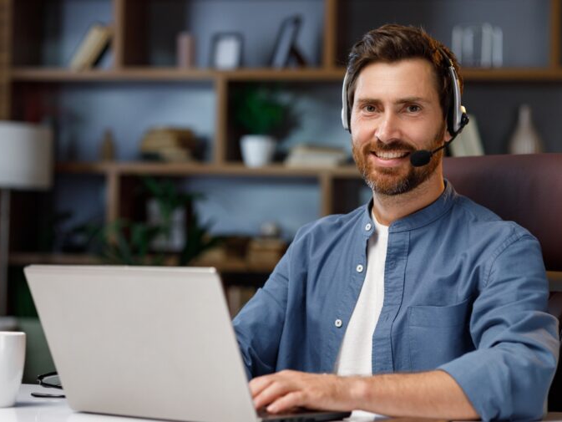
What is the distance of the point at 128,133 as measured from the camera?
7.26 m

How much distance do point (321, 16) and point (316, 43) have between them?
0.40ft

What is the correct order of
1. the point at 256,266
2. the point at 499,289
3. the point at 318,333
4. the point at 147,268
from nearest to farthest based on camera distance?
the point at 147,268, the point at 499,289, the point at 318,333, the point at 256,266

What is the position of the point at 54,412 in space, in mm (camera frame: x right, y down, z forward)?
(-294, 262, 2056)

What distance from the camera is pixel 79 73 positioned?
271 inches

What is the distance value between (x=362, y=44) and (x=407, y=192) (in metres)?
0.28

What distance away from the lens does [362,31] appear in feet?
22.5

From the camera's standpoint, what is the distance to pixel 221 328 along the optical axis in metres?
1.71

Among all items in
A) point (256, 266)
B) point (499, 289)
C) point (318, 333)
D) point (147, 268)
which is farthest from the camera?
point (256, 266)

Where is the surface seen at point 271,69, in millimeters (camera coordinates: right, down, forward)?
(-38, -592, 6625)

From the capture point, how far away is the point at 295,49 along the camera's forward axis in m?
6.72

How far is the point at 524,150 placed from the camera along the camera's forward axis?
641 centimetres

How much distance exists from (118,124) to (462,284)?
5009mm

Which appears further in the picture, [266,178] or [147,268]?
[266,178]

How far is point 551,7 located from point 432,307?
4.07 meters

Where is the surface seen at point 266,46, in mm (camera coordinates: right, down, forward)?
(-63, -732, 7028)

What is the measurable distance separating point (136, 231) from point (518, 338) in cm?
443

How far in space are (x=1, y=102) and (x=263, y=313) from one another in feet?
14.9

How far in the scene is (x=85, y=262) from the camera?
22.6 ft

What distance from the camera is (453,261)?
2457 millimetres

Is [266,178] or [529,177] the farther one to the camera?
[266,178]

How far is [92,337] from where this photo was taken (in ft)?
6.23

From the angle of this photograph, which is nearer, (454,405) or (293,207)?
(454,405)
